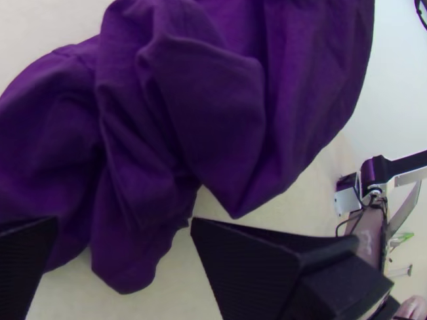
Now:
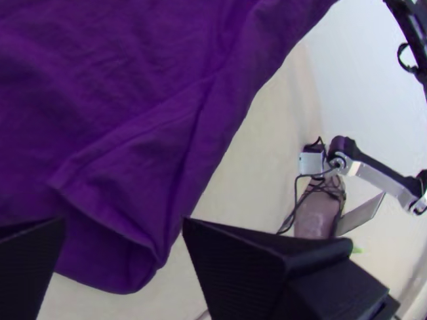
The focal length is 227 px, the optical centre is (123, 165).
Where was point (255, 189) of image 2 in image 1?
hidden
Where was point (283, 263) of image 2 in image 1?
on the gripper
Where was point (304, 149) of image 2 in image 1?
[337, 186]
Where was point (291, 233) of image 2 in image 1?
hidden
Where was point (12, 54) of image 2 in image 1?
hidden
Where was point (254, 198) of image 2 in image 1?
hidden
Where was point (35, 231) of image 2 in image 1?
on the gripper
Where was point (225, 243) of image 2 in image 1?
on the gripper
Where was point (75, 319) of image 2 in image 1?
out of view
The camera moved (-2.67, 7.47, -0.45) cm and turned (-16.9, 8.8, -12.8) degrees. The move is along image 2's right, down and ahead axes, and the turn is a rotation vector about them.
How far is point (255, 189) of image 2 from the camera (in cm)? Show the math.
In image 1: hidden, so can't triangulate
Estimated depth: about 30.5 cm
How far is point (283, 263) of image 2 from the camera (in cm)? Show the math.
In image 1: it moves with the camera, so can't triangulate
Estimated depth: about 4.3 cm
